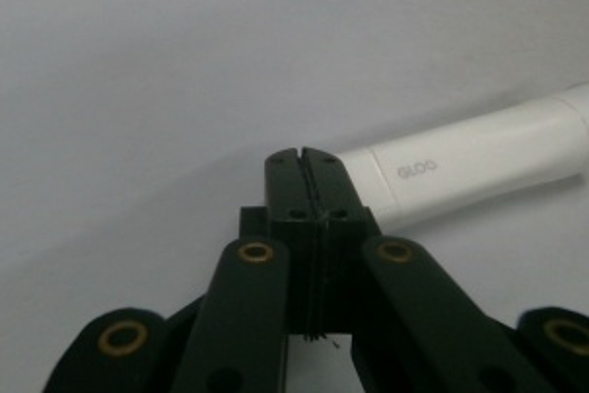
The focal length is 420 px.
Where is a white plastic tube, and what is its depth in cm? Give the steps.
Pixel: (533, 144)
Edge pixels: (486, 116), (507, 190)
Size in the image = sqrt((507 - 486)^2 + (190 - 116)^2) = 77 px
Real size: about 1.9 cm
Distance = focal length * real size / size in the image = 420 * 1.9 / 77 = 10.4 cm
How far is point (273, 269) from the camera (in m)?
0.066
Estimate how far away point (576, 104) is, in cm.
10.6
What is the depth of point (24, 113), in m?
0.119
